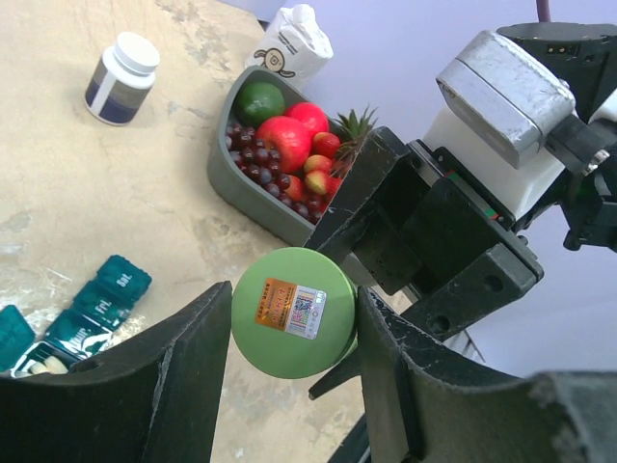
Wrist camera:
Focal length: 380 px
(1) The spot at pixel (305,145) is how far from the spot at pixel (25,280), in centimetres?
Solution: 35.2
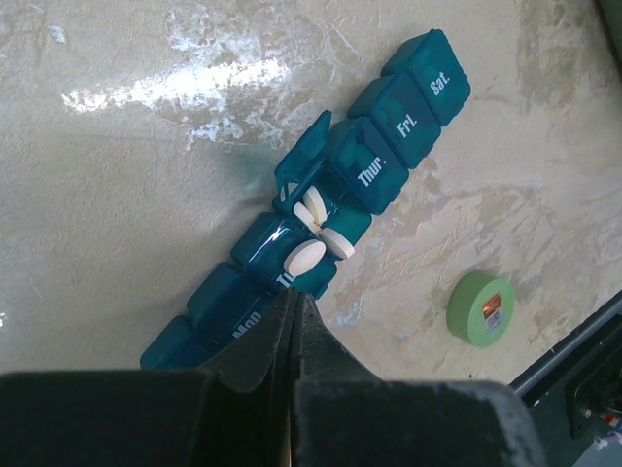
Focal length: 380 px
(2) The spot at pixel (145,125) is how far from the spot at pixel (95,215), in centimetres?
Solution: 3.8
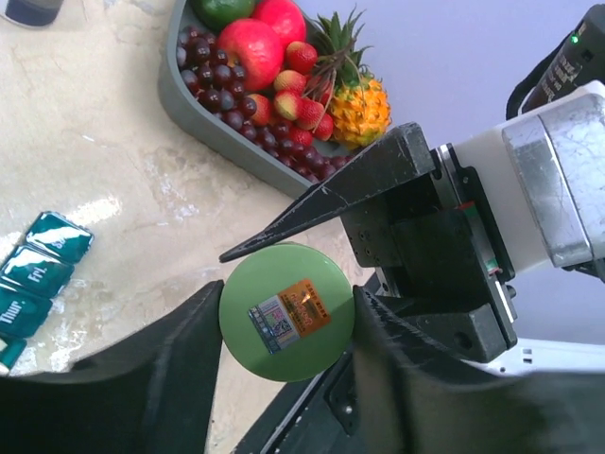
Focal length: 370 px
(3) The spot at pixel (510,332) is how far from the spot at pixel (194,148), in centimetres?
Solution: 35.6
